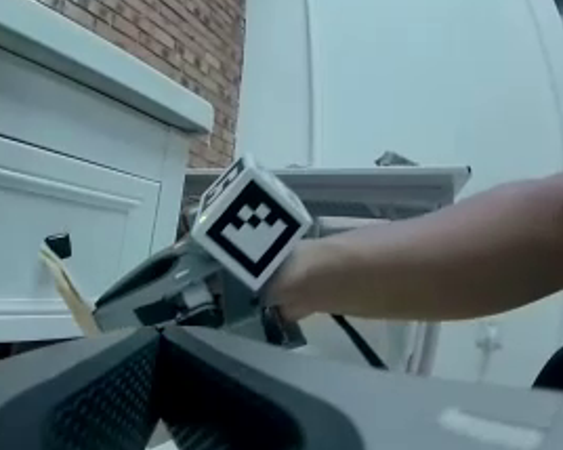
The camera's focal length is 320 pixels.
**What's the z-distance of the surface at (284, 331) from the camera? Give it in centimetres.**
29.1

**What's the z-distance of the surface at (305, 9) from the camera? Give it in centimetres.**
133.0

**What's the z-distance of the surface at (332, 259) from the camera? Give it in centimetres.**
27.1

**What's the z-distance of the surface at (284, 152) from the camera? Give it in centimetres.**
133.0

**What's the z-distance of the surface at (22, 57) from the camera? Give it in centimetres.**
22.1

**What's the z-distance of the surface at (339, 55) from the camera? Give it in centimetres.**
126.8

